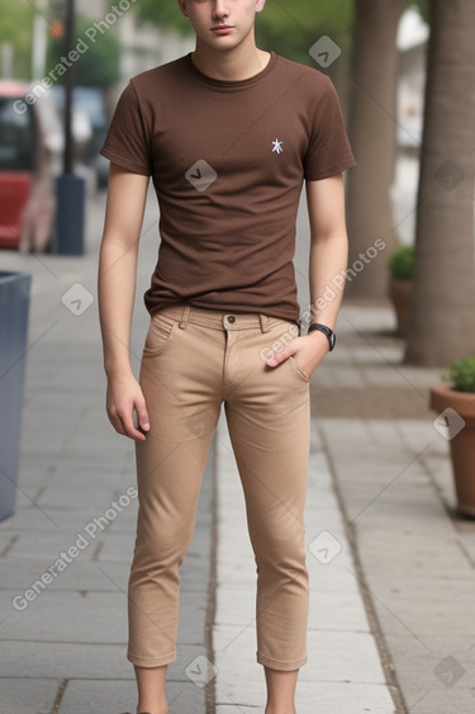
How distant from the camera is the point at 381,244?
16266 mm

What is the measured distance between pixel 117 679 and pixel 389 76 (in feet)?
41.4

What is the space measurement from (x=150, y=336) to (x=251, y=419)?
32cm

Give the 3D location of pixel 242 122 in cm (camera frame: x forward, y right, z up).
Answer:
(372, 1, 54)

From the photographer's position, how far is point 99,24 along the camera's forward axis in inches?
547

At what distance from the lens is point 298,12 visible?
29.5 m

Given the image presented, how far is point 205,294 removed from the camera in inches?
149

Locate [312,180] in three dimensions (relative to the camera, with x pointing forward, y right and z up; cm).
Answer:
(387, 18, 42)

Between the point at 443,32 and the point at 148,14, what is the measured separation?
22983mm

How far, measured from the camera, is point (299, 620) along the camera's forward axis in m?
3.97

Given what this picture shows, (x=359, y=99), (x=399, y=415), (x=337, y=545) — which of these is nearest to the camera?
(x=337, y=545)

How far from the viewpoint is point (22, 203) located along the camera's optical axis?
18.4 meters

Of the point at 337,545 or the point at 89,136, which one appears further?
the point at 89,136

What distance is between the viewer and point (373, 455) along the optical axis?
330 inches

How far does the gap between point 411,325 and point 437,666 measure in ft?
21.7

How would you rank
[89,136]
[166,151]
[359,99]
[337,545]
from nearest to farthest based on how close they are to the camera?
[166,151]
[337,545]
[359,99]
[89,136]

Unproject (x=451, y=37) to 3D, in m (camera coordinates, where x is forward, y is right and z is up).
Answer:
(11.15, 1.48, 2.21)

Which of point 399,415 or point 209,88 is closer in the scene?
point 209,88

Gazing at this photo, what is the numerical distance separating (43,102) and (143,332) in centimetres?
791

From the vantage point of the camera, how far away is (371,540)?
6.55 metres

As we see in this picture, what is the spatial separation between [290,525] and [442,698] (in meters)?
1.01

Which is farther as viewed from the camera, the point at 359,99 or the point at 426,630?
the point at 359,99

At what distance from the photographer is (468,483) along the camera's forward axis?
6.91 meters
